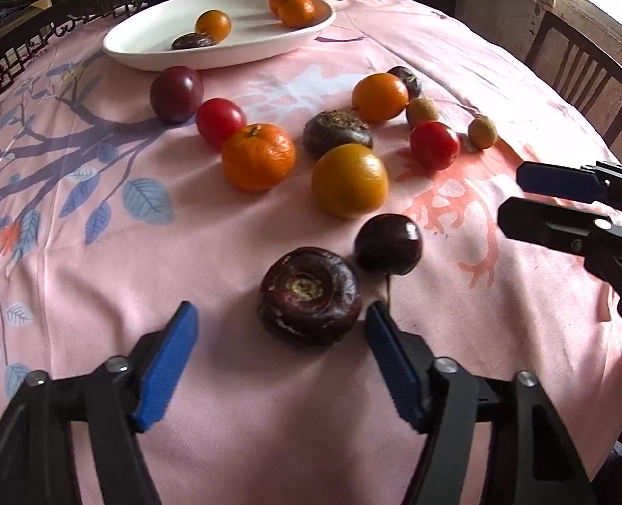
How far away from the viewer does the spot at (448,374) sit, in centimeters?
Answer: The distance between the lens and the spot at (448,374) is 7.4 cm.
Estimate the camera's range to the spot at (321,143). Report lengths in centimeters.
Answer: The spot at (321,143) has a depth from the camera of 15.7 cm.
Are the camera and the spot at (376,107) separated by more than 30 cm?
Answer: No.
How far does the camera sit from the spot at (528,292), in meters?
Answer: Relative to the camera, the spot at (528,292) sits at a depth of 0.138 m.
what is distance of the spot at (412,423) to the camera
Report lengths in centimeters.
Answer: The z-distance from the camera to the spot at (412,423) is 7.1 cm.
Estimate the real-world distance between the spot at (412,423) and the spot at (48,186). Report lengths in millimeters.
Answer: The 3D distance between the spot at (412,423) and the spot at (48,186) comes to 242 mm.
